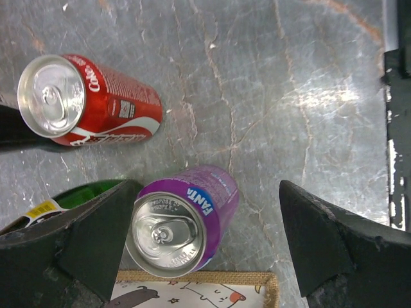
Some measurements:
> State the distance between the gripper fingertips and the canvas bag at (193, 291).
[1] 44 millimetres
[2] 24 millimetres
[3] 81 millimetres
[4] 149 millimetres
[4]
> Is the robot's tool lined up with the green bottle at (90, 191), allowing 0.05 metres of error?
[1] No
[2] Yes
[1]
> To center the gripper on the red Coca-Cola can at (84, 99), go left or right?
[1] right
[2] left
[2]
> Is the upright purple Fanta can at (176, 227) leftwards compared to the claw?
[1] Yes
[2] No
[1]
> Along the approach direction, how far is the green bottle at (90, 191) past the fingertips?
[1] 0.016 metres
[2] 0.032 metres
[2]
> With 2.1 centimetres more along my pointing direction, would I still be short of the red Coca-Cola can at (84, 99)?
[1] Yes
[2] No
[1]
